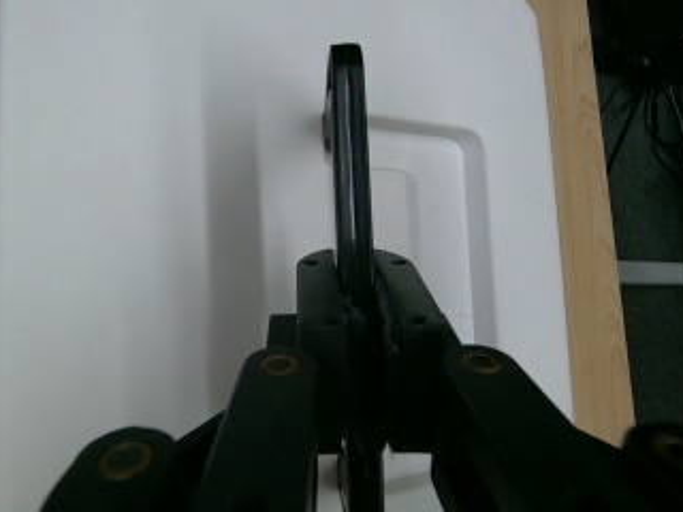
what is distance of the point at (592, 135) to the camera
It's about 421 millimeters away.

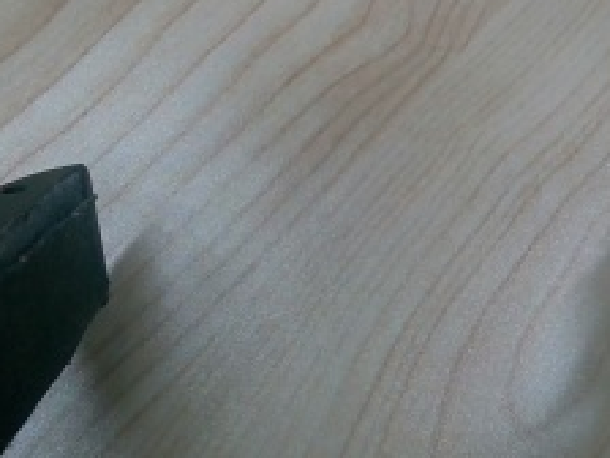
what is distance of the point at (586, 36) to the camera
It's about 114 millimeters away.

